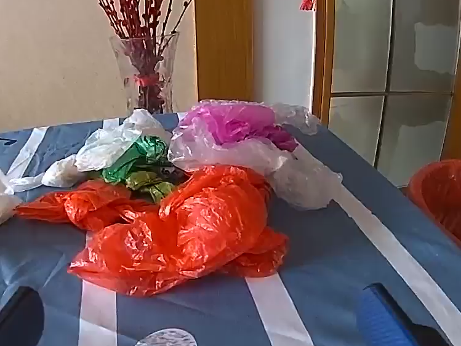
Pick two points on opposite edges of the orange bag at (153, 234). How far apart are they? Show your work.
Physical size ≈ 14.2 cm
Edge pixels: (86, 245), (267, 216)
Apparent size = sqrt((267 - 86)^2 + (245 - 216)^2) = 183 px
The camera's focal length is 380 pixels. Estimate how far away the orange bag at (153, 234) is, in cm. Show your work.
Distance from the camera = focal length * physical size / apparent size = 380 * 14.2 / 183 = 29.5 cm
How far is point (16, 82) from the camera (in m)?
0.947
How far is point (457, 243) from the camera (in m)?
0.328
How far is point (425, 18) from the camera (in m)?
1.357
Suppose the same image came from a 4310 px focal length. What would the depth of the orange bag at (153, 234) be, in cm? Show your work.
Distance from the camera = focal length * physical size / apparent size = 4310 * 14.2 / 183 = 334.4 cm
